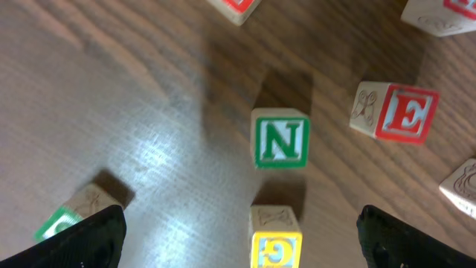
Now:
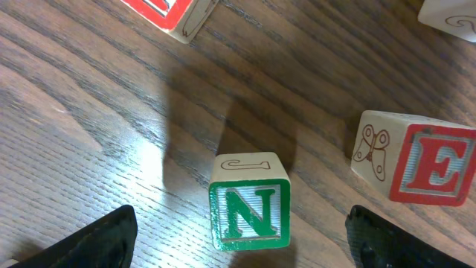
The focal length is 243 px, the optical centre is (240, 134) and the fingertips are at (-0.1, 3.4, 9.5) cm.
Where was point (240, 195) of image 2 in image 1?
[276, 127]
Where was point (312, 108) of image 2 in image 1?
[323, 78]
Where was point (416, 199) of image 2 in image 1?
[393, 137]
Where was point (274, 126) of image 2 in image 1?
[296, 90]
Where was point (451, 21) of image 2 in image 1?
[422, 20]
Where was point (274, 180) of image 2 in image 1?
[299, 118]
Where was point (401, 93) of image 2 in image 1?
[387, 71]
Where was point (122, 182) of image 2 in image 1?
[181, 127]
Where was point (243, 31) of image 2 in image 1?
[279, 20]
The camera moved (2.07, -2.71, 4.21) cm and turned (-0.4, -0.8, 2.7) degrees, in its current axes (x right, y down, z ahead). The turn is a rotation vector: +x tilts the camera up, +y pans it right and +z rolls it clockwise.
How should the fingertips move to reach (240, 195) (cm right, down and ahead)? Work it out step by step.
Match in image 1: (276, 127)
Lens distortion: small
Without the rotation = (276, 127) rotated by (0.4, 0.8, -2.7) degrees = (279, 124)
Parallax in y = 124 - 195 = -71 px
Pixels from centre = 124 - 134 = -10 px
Depth = (focal length · move down - pixels from centre · move ahead) / parallax = (243 · (-2.71) - (-10) · 4.21) / (-71) = (-658.53 - (-42.1)) / (-71) = -616.43 / (-71) = 8.7 cm
Right of the camera = (x - centre x) · depth / focal length = (240 - 240) · 8.7 / 243 = 0.0 cm
Down from the camera = (y - centre y) · depth / focal length = (195 - 134) · 8.7 / 243 = 2.2 cm
Offset = (right, down, depth) - fingertips = (0.0, 2.2, 8.7) - (-0.1, 3.4, 9.5) = (0.1, -1.2, -0.8) cm
If I closed now, would that point be between the fingertips? maybe
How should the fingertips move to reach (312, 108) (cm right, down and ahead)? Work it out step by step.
Match in image 1: (323, 78)
Lens distortion: small
Without the rotation = (323, 78) rotated by (0.4, 0.8, -2.7) degrees = (324, 72)
Parallax in y = 72 - 108 = -36 px
Pixels from centre = 72 - 134 = -62 px
Depth = (focal length · move down - pixels from centre · move ahead) / parallax = (243 · (-2.71) - (-62) · 4.21) / (-36) = (-658.53 - (-261.02)) / (-36) = -397.51 / (-36) = 11.0 cm
Right of the camera = (x - centre x) · depth / focal length = (312 - 240) · 11.0 / 243 = 3.3 cm
Down from the camera = (y - centre y) · depth / focal length = (108 - 134) · 11.0 / 243 = -1.2 cm
Offset = (right, down, depth) - fingertips = (3.3, -1.2, 11.0) - (-0.1, 3.4, 9.5) = (3.4, -4.6, 1.5) cm
If I closed now, would that point be between the fingertips? no
